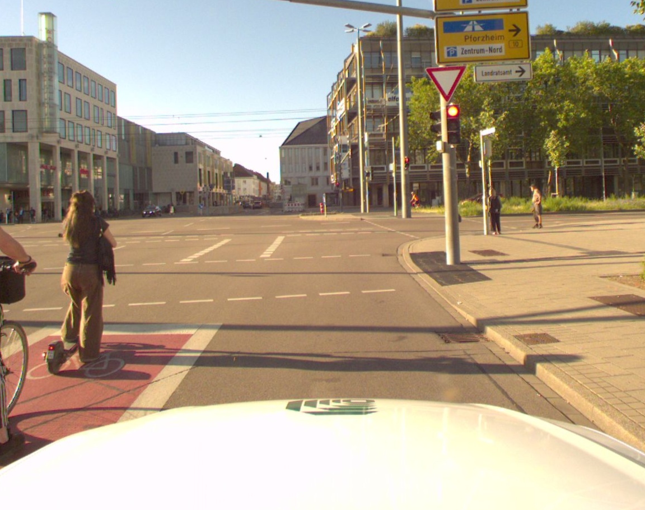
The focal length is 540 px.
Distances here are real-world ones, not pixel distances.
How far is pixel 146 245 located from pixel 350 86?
5740 cm

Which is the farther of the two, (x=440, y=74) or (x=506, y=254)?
(x=506, y=254)

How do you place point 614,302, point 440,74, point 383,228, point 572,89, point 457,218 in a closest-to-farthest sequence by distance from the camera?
point 614,302 → point 440,74 → point 383,228 → point 457,218 → point 572,89

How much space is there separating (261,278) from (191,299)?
2037mm

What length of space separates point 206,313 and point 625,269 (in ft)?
23.0

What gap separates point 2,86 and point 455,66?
6430cm

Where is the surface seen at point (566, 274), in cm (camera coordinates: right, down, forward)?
(405, 31, 907)

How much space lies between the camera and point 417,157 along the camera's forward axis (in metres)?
69.6

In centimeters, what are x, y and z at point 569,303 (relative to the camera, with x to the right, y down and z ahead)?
(312, 59, 698)

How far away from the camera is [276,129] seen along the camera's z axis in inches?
1330

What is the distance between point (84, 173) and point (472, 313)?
7677cm

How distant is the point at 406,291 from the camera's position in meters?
8.52

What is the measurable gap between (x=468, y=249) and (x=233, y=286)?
696 centimetres

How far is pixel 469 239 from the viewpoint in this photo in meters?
16.7

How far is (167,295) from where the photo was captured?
8535mm

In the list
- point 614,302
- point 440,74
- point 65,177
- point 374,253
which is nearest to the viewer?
point 614,302

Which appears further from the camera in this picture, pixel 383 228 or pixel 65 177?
pixel 65 177

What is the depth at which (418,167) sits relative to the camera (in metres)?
66.4

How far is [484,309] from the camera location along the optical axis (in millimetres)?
6945

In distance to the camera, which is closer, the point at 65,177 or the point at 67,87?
the point at 67,87

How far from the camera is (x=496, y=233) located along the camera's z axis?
1855 cm

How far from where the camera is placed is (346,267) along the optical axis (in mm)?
11354

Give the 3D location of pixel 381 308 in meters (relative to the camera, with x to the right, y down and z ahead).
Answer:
(0.79, 0.69, 7.36)
